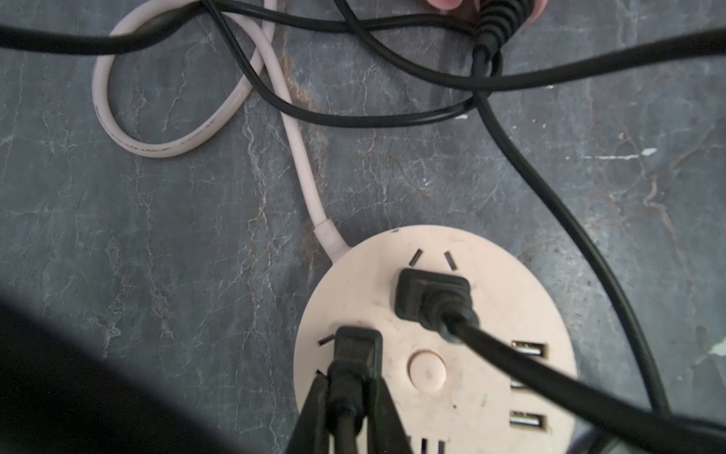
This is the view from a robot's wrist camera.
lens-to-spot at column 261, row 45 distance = 15 cm
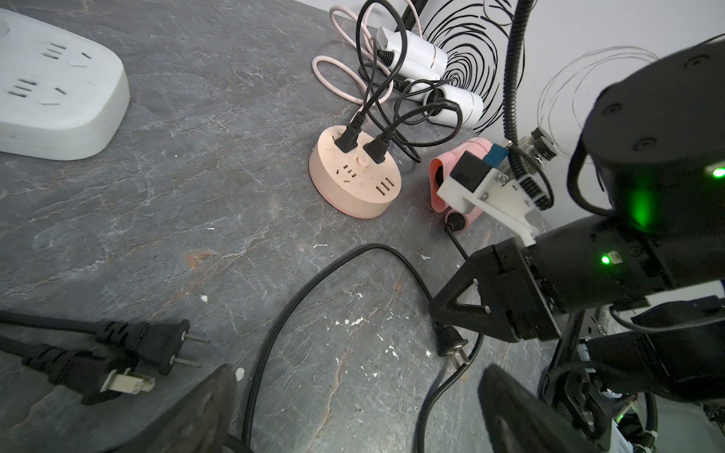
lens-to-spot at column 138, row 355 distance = 14 cm
